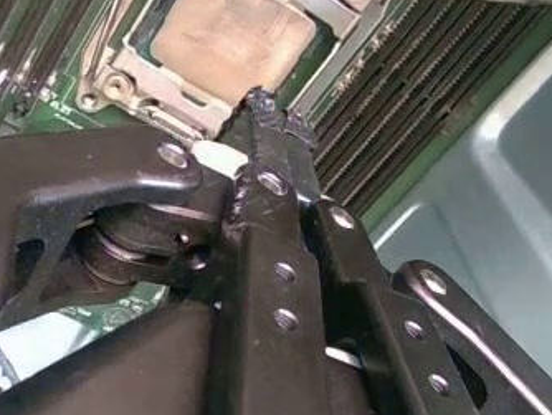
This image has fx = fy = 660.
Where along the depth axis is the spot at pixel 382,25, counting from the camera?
Approximately 21.7 cm.

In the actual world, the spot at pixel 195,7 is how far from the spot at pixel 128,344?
14.7 cm

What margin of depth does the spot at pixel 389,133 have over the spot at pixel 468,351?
Looks like 12.8 cm.

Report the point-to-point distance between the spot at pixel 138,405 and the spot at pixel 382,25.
approx 17.6 cm

